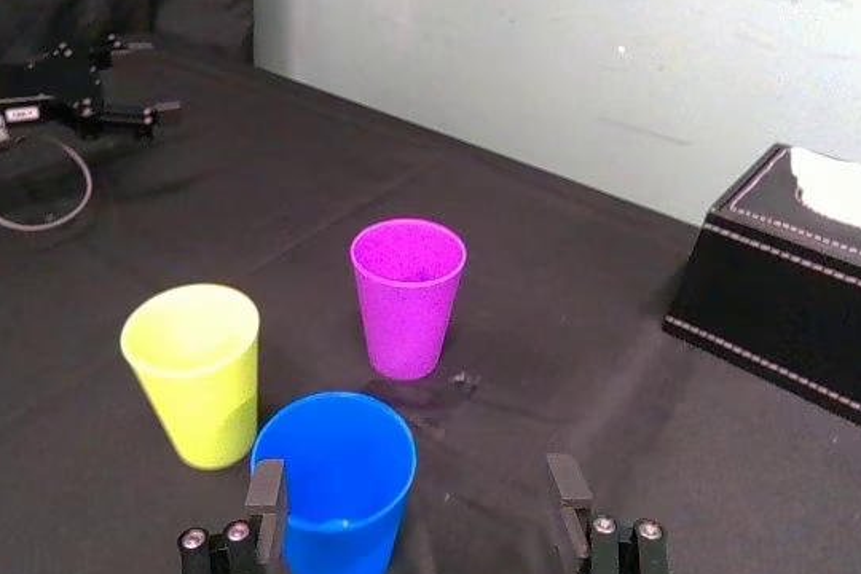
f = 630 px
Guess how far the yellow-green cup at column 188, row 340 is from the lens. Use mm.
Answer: 328 millimetres
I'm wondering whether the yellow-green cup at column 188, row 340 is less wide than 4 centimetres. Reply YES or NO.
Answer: NO
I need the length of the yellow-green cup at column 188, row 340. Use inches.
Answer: 3.6 inches
